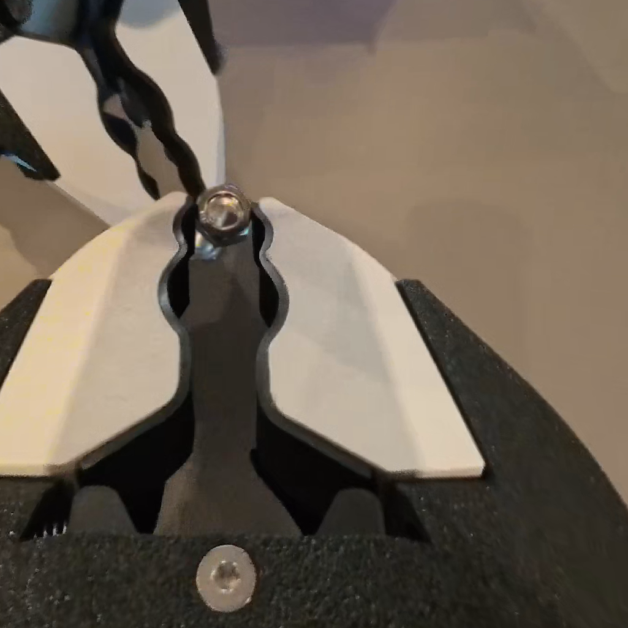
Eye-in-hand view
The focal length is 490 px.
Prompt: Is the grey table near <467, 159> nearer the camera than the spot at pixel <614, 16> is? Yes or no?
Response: Yes.

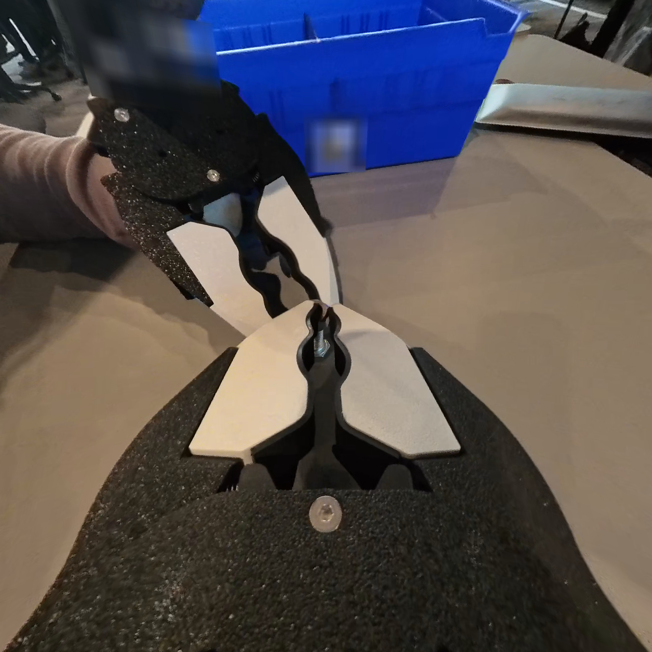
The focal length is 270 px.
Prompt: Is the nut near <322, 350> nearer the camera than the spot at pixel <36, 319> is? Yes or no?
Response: Yes.

